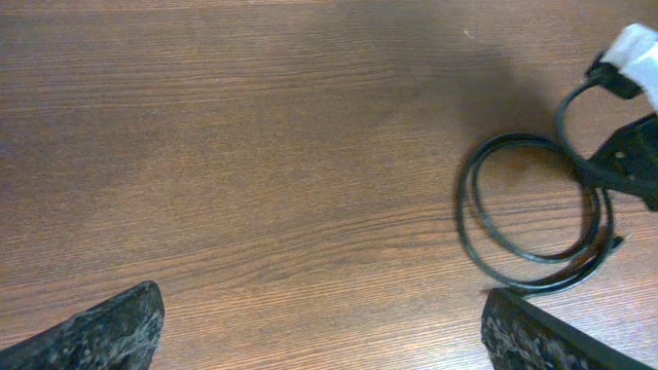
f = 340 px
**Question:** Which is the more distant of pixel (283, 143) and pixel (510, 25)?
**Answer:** pixel (510, 25)

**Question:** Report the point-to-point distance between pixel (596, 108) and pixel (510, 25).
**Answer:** 134 mm

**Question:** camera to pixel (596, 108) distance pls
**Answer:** 367 mm

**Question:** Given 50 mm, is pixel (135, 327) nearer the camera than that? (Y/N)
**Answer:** N

